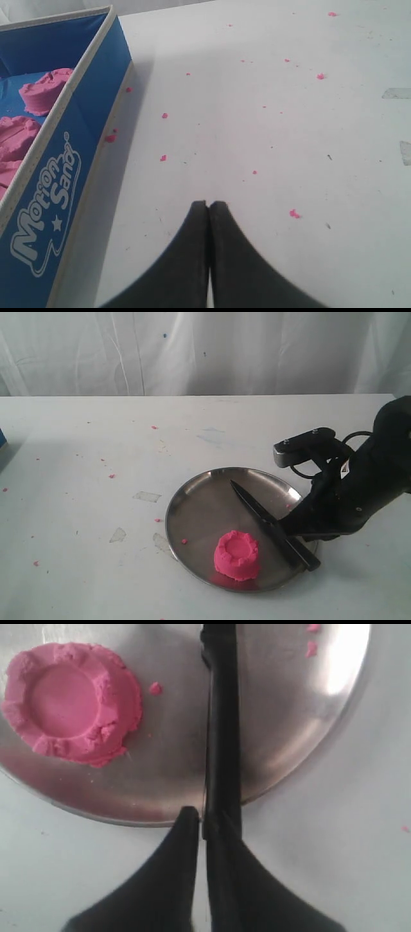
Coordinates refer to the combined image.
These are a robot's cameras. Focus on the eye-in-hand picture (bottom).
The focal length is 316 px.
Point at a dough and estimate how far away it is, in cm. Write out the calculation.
Location: (70, 701)
Endpoints: (59, 757), (85, 643)
Size in pixels = √((85 − 59)² + (757 − 643)²) = 117 px
Real size ≈ 6.5 cm
Distance from the camera = focal length × real size / size in pixels = 316 × 6.5 / 117 = 17.6 cm
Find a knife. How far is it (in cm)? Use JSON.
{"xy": [221, 719], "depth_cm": 17.7}
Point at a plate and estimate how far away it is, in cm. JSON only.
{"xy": [307, 739], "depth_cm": 20.4}
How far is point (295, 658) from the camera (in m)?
0.204
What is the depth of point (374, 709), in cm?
21.0
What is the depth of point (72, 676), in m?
0.174
